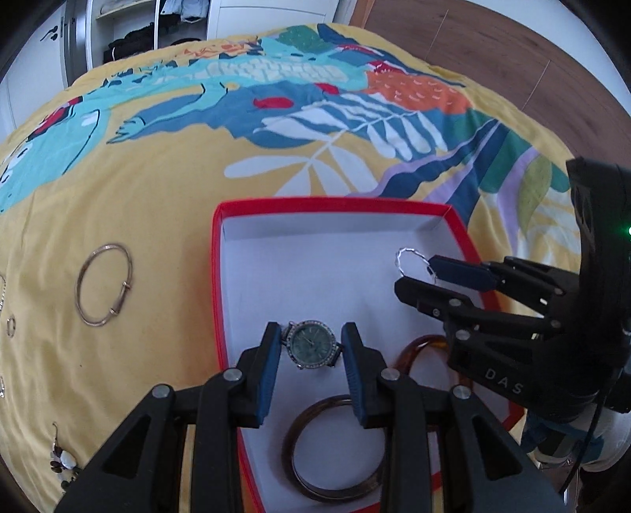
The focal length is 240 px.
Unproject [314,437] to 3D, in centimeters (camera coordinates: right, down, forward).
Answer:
(0.1, 10.5, 12.2)

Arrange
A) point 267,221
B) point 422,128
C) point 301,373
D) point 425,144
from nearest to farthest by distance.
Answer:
point 301,373, point 267,221, point 425,144, point 422,128

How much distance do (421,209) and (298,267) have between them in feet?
0.40

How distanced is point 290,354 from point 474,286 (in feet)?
0.45

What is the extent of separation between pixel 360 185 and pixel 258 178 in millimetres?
102

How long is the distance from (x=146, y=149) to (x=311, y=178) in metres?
0.20

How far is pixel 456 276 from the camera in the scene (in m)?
0.16

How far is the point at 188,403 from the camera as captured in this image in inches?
2.61

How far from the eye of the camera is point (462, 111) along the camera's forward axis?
340 mm

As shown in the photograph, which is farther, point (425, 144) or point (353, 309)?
point (425, 144)

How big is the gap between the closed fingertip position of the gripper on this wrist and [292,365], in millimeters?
31

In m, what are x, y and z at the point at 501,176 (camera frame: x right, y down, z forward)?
(0.317, -0.149, 0.293)

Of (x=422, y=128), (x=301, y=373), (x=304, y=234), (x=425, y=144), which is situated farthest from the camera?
(x=422, y=128)

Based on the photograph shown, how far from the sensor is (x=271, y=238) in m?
0.18

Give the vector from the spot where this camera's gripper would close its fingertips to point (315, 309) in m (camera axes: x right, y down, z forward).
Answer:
(0.002, -0.005, 0.034)

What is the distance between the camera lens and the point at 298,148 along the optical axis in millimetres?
244

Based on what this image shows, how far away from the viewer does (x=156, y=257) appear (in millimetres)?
155

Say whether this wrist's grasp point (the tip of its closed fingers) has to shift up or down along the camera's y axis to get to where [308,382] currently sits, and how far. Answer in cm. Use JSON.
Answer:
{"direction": "down", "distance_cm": 3.7}

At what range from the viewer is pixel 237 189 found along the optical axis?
0.20 meters

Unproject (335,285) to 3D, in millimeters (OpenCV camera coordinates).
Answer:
(16, 14, 177)

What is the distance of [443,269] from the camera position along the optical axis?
0.17 m

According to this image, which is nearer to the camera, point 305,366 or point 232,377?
point 232,377

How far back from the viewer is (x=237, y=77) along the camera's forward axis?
1.132ft

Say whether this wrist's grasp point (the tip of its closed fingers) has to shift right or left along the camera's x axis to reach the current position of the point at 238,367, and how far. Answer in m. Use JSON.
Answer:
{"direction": "left", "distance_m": 0.029}

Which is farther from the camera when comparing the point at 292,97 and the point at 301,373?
the point at 292,97

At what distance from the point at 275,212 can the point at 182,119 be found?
0.753 feet

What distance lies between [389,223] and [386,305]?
72 mm
